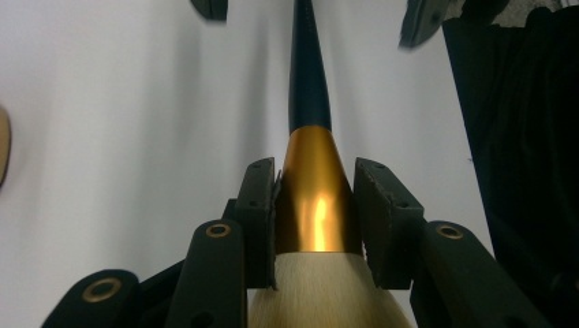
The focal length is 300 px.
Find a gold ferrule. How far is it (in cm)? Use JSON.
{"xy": [316, 220], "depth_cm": 7.4}
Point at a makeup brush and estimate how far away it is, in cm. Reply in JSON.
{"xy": [327, 295], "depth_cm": 6.3}
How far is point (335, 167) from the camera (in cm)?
8.5
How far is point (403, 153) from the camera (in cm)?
20.9
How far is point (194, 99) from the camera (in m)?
0.218
